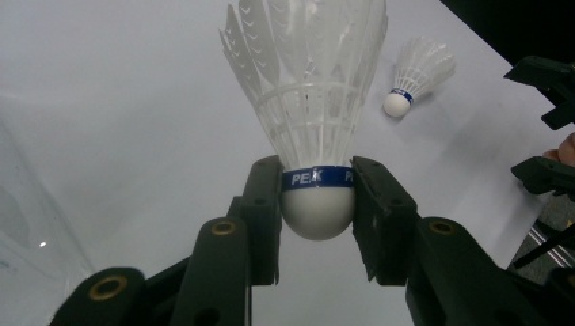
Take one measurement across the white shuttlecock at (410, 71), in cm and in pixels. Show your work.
Real span ≈ 4.7 cm
Edge pixels: (399, 57), (426, 91)
Span in pixels = √((426 − 399)² + (91 − 57)²) = 43 px
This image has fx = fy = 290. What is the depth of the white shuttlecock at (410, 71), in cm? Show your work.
Depth = focal length × real span ÷ span in pixels = 290 × 4.7 ÷ 43 = 31.7 cm
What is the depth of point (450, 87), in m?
0.36
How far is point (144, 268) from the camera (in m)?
0.20
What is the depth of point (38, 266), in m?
0.19
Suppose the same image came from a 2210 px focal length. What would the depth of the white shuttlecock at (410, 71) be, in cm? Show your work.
Depth = focal length × real span ÷ span in pixels = 2210 × 4.7 ÷ 43 = 241.6 cm
